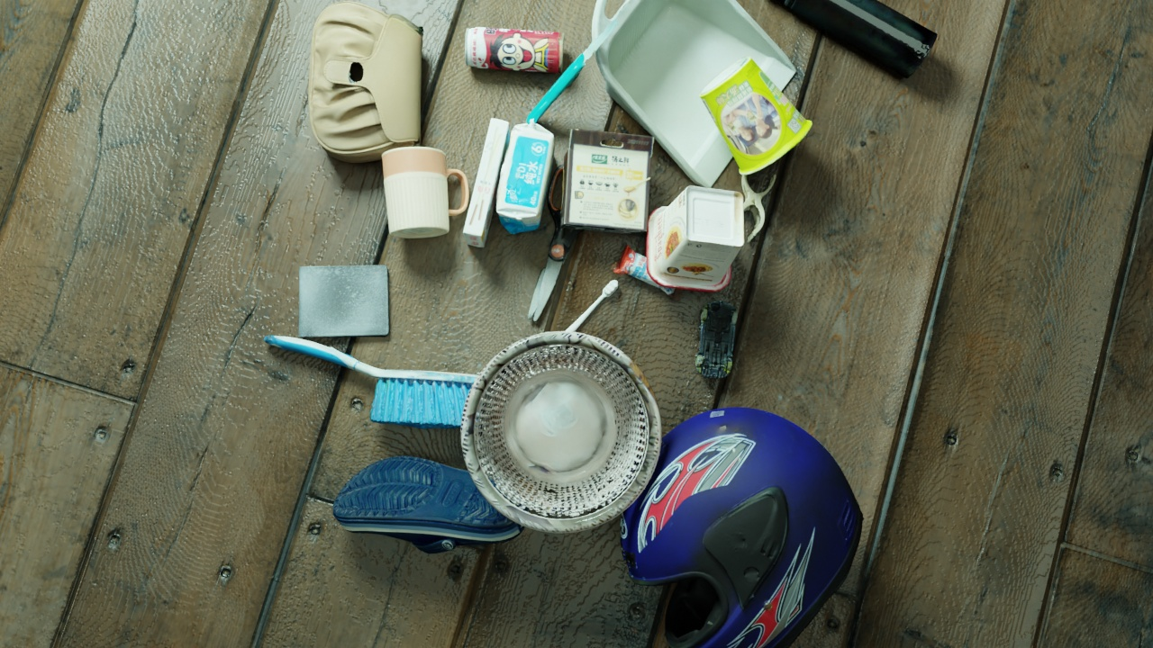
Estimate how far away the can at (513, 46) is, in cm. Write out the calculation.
Endpoints: (464, 46), (562, 53)
True size ≈ 13.4 cm
Size in pixels = sqrt((562 - 464)^2 + (53 - 46)^2) = 98 px
Focal length ≈ 830 px
Depth = focal length * true size / size in pixels = 830 * 13.4 / 98 = 113.5 cm
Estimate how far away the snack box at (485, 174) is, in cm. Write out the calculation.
Endpoints: (499, 119), (472, 246)
True size ≈ 17.3 cm
Size in pixels = sqrt((499 - 472)^2 + (246 - 119)^2) = 130 px
Depth = focal length * true size / size in pixels = 830 * 17.3 / 130 = 110.5 cm
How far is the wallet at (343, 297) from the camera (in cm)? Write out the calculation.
Endpoints: (298, 301), (389, 301)
True size ≈ 12.2 cm
Size in pixels = 389 - 298 = 91 px
Depth = focal length * true size / size in pixels = 830 * 12.2 / 91 = 111.3 cm
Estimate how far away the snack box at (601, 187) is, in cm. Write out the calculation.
Endpoints: (607, 131), (607, 230)
True size ≈ 13.1 cm
Size in pixels = 230 - 131 = 99 px
Depth = focal length * true size / size in pixels = 830 * 13.1 / 99 = 109.8 cm
